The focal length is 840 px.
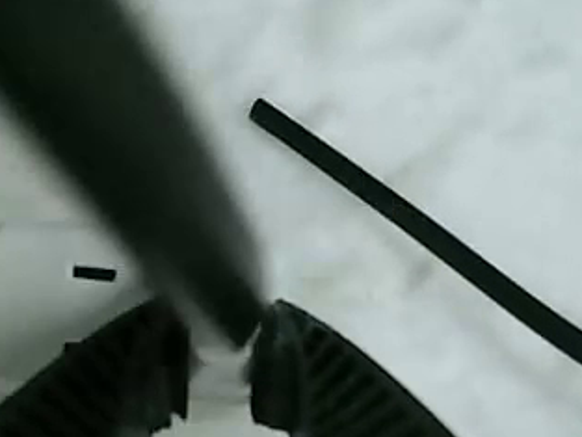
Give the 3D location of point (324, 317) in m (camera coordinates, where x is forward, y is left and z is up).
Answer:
(0.162, -0.006, -0.019)

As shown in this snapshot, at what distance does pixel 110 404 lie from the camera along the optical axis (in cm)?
10.8

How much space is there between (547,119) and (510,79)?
0.012m

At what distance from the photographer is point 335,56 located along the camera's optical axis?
181 mm

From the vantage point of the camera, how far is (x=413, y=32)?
0.185 meters

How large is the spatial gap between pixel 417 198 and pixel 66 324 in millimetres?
74

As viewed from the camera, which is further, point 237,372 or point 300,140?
point 300,140

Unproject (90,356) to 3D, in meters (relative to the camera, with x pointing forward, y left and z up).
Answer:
(0.117, 0.028, -0.019)

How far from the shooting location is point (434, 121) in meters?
0.179

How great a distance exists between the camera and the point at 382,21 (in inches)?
7.28

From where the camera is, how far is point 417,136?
0.177 m

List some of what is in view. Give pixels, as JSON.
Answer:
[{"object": "small white plug", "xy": [218, 382]}]

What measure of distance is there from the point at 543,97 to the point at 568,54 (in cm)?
1.3

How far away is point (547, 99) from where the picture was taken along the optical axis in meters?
0.184

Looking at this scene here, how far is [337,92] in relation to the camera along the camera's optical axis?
0.584 ft

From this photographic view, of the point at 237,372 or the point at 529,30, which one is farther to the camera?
the point at 529,30
